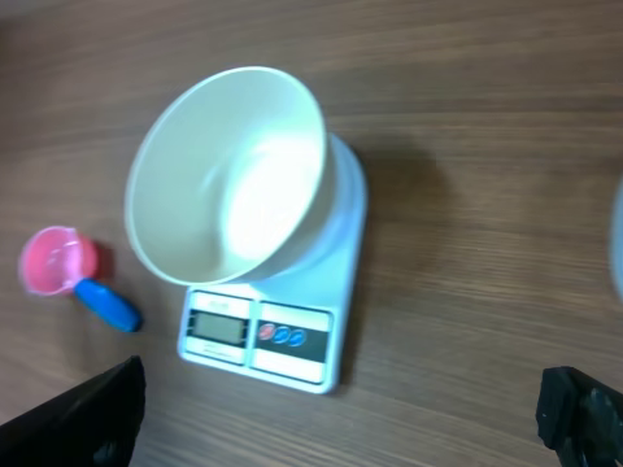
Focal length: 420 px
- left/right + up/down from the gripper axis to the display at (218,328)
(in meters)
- Go 0.113 m left and 0.153 m down.
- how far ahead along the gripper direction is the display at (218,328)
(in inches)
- That'd be 8.7 in.
